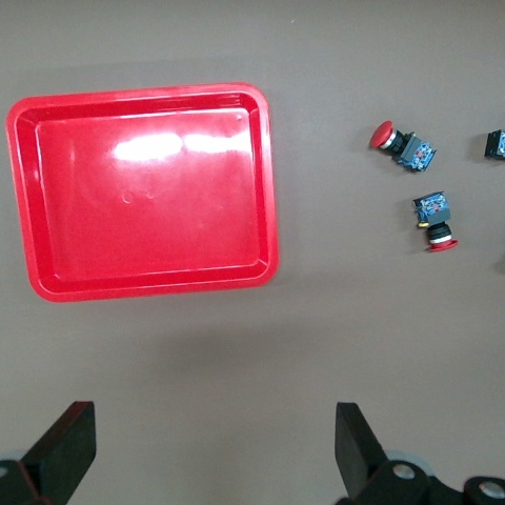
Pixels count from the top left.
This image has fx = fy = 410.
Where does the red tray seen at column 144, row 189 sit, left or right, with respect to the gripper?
left
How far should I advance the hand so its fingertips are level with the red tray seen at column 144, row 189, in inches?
15.7in
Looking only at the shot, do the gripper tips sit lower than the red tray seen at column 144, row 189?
yes
